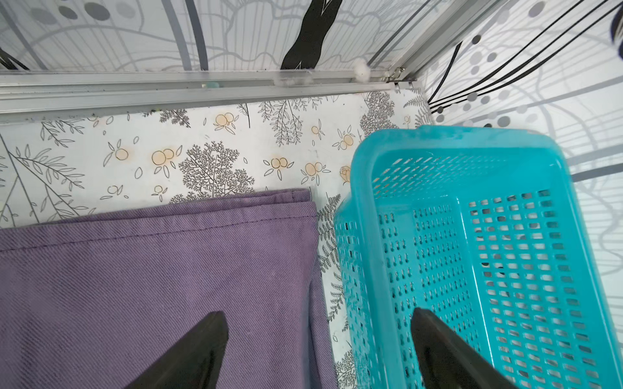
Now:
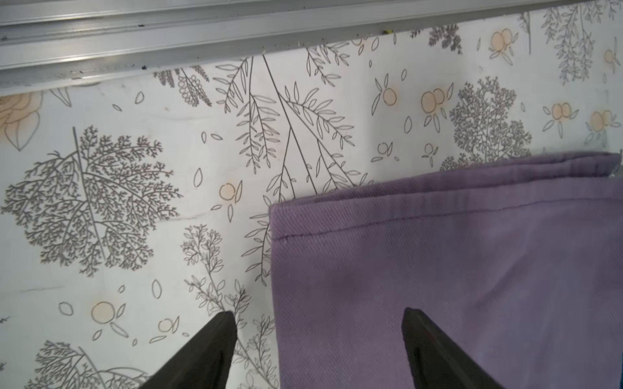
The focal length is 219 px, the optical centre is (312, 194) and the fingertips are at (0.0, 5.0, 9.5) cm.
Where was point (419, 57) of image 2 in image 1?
[150, 128]
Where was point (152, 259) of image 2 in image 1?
out of view
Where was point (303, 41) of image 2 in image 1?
[39, 117]
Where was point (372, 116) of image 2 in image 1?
[103, 167]
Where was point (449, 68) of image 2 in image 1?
[178, 136]
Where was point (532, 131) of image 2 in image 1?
[254, 176]
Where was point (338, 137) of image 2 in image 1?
[67, 182]
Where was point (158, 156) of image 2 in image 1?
out of view
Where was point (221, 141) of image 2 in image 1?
out of view
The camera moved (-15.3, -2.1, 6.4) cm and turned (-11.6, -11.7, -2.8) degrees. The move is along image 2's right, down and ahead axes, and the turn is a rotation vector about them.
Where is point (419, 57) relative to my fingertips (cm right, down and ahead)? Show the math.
In image 1: (150, 128)
Lens distortion: small
With the camera's turn undone = (150, 128) rotated by (11.6, 11.7, 2.8) degrees = (205, 80)
Parallax in x = 205 - 419 = -214 px
Pixels from centre = 205 - 312 = -107 px
Depth = (focal length * move right - pixels from centre * move ahead) / parallax = (219 * (-15.3) - (-107) * 6.4) / (-214) = (-3350.7 - (-684.8)) / (-214) = -2665.9 / (-214) = 12.5 cm
Right of the camera ≈ 6.0 cm
Down from the camera ≈ -7.4 cm
Offset = (right, down, depth) - fingertips = (6.0, -7.4, 12.5) - (0.0, 5.0, 9.5) = (6.0, -12.4, 3.0) cm
Is that point where the fingertips would close? no
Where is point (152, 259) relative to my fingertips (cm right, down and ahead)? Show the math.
In image 1: out of view, so can't triangulate
Depth ≈ 10.4 cm
Right of the camera ≈ -7.6 cm
Down from the camera ≈ 2.9 cm
Offset = (right, down, depth) - fingertips = (-7.6, 2.9, 10.4) - (0.0, 5.0, 9.5) = (-7.6, -2.1, 0.9) cm
Is that point where the fingertips would close? no
